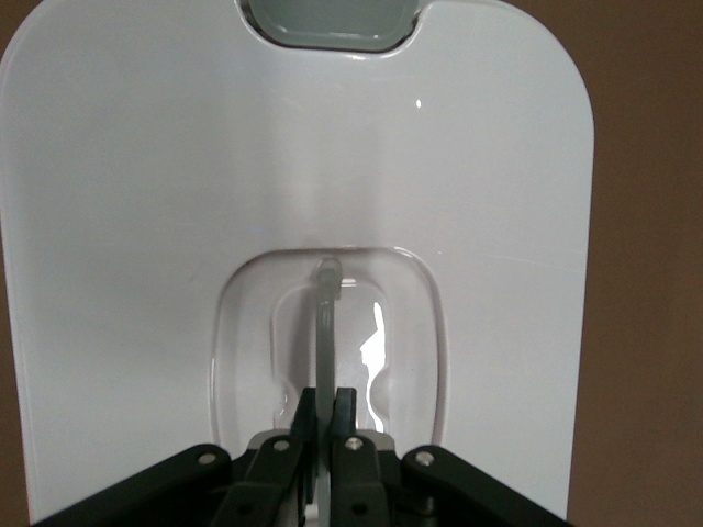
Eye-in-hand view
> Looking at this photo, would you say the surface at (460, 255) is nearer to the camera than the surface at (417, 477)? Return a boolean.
False
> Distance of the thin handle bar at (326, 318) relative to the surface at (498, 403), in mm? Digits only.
97
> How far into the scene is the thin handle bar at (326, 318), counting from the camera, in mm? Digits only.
168
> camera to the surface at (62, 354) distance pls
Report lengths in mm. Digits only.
169
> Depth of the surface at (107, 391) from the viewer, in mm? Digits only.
174
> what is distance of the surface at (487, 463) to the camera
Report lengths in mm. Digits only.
205
